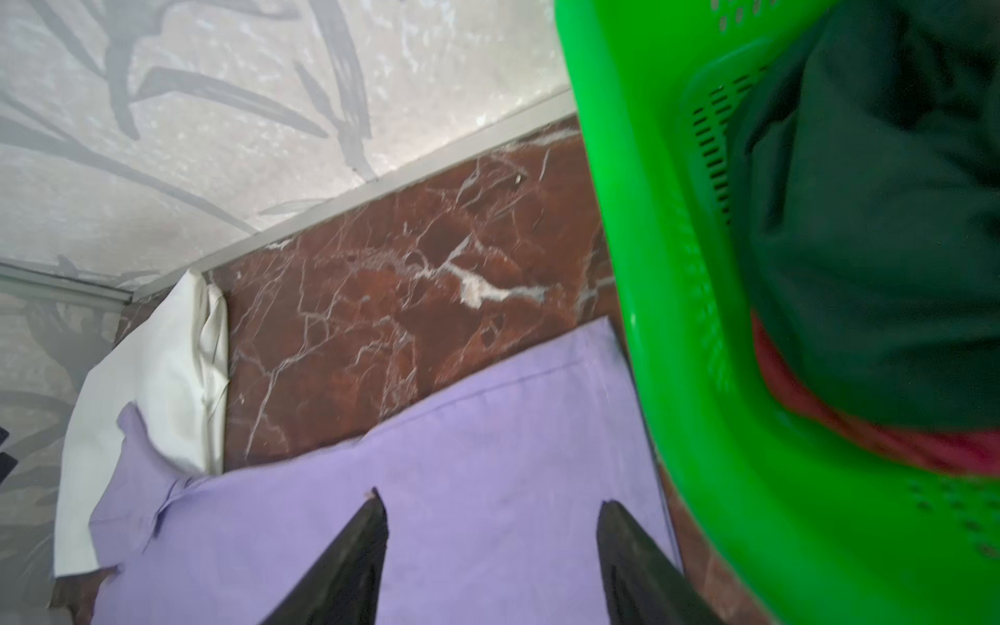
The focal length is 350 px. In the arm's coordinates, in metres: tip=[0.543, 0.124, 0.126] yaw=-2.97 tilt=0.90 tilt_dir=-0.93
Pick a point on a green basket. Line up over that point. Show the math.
Green basket: pixel (852, 574)
Going straight down, the gripper lands at: (587, 474)
Gap right in the image ≈ 0.079 m
Gap up in the image ≈ -0.008 m
Image right, in the arm's axes = (cos(yaw), sin(yaw)) = (cos(-2.97), sin(-2.97)) = (-0.985, -0.171)
Image up, in the arm's axes = (-sin(yaw), cos(yaw)) = (0.171, -0.985)
Move = gap right × image right + gap up × image up = 0.079 × (-0.985, -0.171) + (-0.008) × (0.171, -0.985) = (-0.079, -0.006) m
Target = tip + move = (0.543, 0.124) + (-0.079, -0.006) = (0.464, 0.118) m
Length of the move = √((-0.079)² + (-0.006)²) = 0.079 m
Lined up before the move (within 0.02 m)? 0.079 ≥ 0.02, so no
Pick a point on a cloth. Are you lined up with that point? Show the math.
Cloth: pixel (164, 370)
Going straight down, the gripper lands at: (587, 474)
Gap right in the image ≈ -0.424 m
Gap up in the image ≈ 0.082 m
Image right, in the arm's axes = (cos(yaw), sin(yaw)) = (cos(-2.97), sin(-2.97)) = (-0.985, -0.171)
Image up, in the arm's axes = (-sin(yaw), cos(yaw)) = (0.171, -0.985)
Move = gap right × image right + gap up × image up = -0.424 × (-0.985, -0.171) + 0.082 × (0.171, -0.985) = (0.432, -0.008) m
Target = tip + move = (0.543, 0.124) + (0.432, -0.008) = (0.975, 0.116) m
Length of the move = √(0.432² + (-0.008)²) = 0.432 m
Lined up (within 0.02 m)? 0.432 ≥ 0.02, so no
